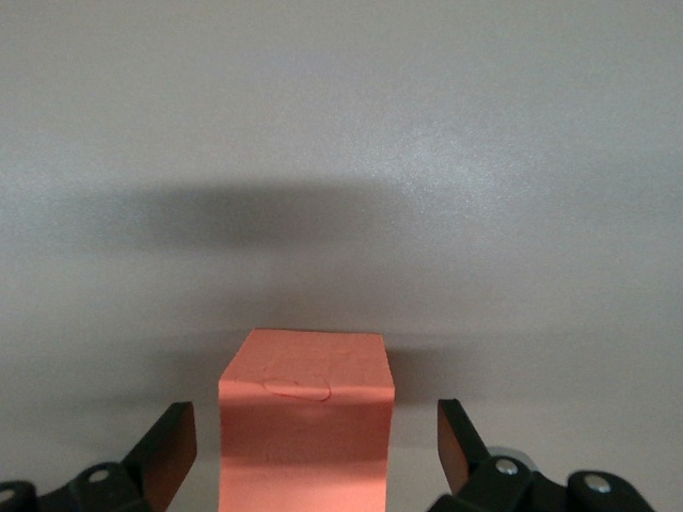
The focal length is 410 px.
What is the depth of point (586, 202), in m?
0.193
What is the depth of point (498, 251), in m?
0.197
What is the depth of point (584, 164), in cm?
19.1
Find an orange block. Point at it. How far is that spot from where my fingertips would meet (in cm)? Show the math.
Where the fingertips would meet: at (317, 407), depth ≈ 16.4 cm
Orange block: at (306, 397), depth ≈ 14.7 cm
Forward = object depth − fingertip depth = 14.7 − 16.4 = -1.7 cm
Right of the fingertips ≈ -0.3 cm
Down from the fingertips ≈ -1.0 cm
Distance = √(forward² + right² + down²) = √((-1.7)² + (-0.3)² + (-1.0)²) = 2.0 cm
